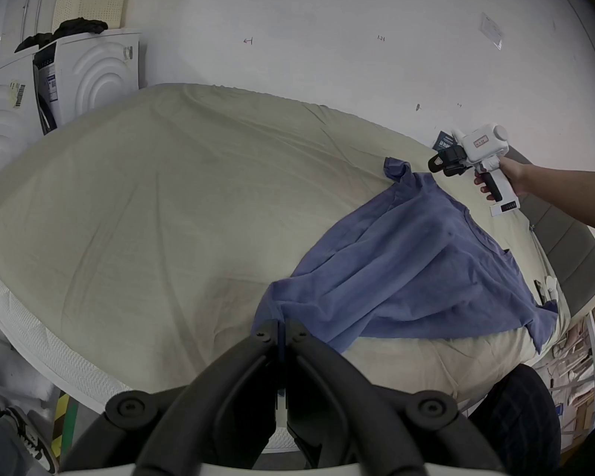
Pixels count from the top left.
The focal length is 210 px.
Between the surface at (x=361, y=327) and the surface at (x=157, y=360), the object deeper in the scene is the surface at (x=361, y=327).
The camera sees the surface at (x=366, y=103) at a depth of 96.1 centimeters.
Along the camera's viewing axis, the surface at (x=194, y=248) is 21.0 centimeters out.
